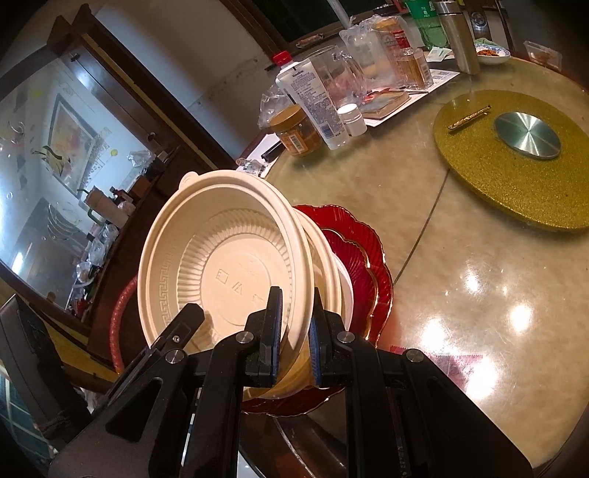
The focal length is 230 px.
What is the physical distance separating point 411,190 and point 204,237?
247 mm

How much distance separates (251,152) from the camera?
1.998 ft

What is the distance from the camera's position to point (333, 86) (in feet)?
1.18

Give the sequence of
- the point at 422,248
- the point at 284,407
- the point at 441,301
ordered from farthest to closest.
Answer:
the point at 422,248 > the point at 441,301 > the point at 284,407

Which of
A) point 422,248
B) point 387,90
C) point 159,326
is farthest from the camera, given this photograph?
point 387,90

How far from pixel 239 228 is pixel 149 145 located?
1.48 m

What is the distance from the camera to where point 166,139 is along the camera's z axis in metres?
1.20

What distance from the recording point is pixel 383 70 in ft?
1.12

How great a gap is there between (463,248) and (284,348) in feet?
0.67

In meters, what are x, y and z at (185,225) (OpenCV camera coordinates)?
(-0.084, -0.011, 0.165)

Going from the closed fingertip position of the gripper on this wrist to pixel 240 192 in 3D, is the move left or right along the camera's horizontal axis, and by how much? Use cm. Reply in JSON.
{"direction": "left", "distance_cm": 3.3}

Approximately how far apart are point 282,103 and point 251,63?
3.302 ft

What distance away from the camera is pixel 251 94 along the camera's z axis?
137.1 cm

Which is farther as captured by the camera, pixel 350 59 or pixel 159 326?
pixel 350 59

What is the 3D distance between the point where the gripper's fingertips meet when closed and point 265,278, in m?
0.03

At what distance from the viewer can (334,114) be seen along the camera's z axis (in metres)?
0.31

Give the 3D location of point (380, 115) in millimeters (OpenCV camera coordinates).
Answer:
(151, -214, 325)

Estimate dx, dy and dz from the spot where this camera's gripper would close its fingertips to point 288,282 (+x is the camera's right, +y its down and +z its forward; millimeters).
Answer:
(-3, -9, 15)

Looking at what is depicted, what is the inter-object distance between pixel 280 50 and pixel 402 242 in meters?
1.54

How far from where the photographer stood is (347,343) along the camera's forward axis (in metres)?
0.08

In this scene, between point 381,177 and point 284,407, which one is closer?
point 284,407

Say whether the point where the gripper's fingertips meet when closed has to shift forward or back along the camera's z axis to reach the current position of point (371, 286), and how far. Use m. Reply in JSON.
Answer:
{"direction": "forward", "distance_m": 0.028}

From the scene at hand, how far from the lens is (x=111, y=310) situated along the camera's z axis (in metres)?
0.69

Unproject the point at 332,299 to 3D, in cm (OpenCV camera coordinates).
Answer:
(2.1, 3.1, 11.5)

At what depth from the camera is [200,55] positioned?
3.579ft

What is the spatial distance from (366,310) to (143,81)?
5.801 ft
